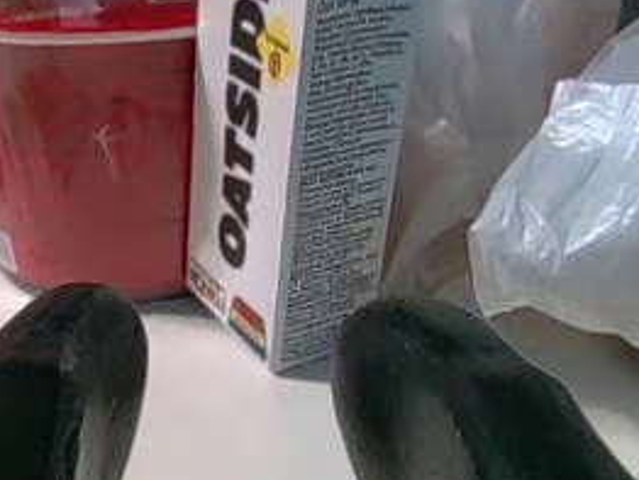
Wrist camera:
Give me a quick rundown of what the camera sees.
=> A white and grey Oatside carton stands on a pale surface next to a red container. Some clear, crinkly plastic is on the right. Two dark gripper fingers reach in from the bottom of the frame.
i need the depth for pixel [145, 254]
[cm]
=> 29.1 centimeters
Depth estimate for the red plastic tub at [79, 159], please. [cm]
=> 27.4 centimeters
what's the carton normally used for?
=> It's normally used to hold and pour a drink.
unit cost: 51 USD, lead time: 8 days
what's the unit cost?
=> The unit cost is 51 USD.
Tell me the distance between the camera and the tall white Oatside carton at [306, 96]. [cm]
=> 22.5 centimeters
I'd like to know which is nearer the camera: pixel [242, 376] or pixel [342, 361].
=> pixel [342, 361]
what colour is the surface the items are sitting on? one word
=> White
